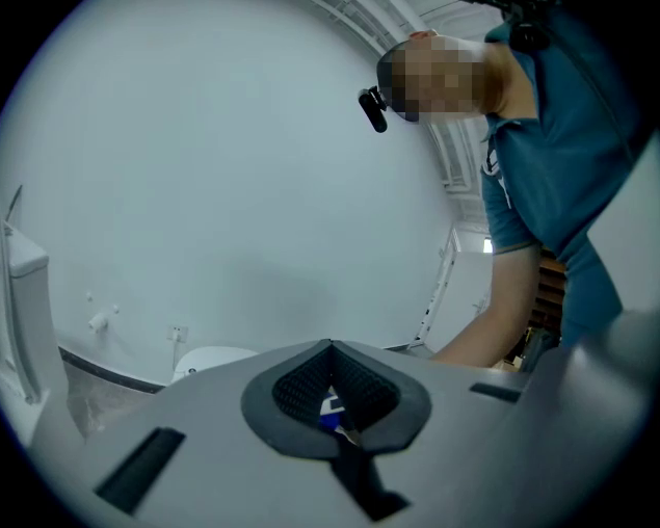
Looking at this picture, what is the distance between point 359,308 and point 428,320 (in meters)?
2.360

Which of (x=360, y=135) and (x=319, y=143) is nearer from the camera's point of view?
(x=319, y=143)

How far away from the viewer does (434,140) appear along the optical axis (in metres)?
1.219

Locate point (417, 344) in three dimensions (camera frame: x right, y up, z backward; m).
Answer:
(1.581, -1.458, -2.446)

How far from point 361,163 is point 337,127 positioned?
0.249 metres

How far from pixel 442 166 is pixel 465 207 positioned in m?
0.917

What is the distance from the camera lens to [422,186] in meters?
1.301

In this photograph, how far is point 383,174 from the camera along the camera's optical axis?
3.130 ft

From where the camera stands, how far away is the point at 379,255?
3.637 ft

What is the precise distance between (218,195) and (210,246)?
0.656 feet

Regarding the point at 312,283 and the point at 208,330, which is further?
the point at 312,283

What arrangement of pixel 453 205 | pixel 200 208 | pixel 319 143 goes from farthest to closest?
1. pixel 453 205
2. pixel 319 143
3. pixel 200 208

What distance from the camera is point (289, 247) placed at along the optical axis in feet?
2.330

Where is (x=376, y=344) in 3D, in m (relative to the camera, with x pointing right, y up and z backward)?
(0.460, -0.792, -1.408)

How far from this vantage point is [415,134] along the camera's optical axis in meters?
1.101

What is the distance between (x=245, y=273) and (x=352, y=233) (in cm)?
61.6

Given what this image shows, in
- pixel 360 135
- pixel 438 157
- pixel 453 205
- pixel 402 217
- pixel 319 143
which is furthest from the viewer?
pixel 453 205

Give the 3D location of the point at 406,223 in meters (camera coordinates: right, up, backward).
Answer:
(0.657, 0.342, -1.242)

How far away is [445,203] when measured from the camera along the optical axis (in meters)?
1.734

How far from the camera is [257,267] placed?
645mm

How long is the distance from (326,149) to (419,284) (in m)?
1.638

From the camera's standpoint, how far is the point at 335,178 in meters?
0.761

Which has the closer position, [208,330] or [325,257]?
[208,330]
